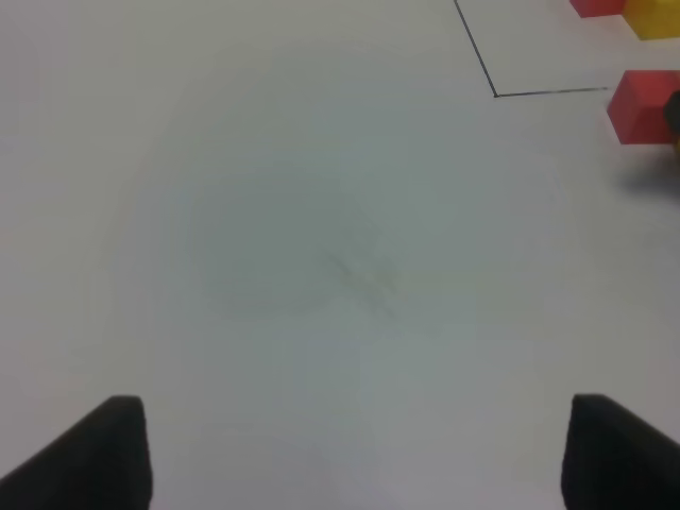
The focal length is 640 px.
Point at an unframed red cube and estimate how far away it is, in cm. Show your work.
Location: (643, 92)
Edge pixels: (643, 71), (643, 142)
Size in the image = 142 − 71 = 71 px
Actual size ≈ 5.2 cm
Distance = focal length × actual size ÷ size in the image = 640 × 5.2 ÷ 71 = 46.9 cm
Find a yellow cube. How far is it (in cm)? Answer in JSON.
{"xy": [652, 18], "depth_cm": 58.5}
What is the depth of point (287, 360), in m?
0.38
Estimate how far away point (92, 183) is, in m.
0.45
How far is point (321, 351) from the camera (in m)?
0.39
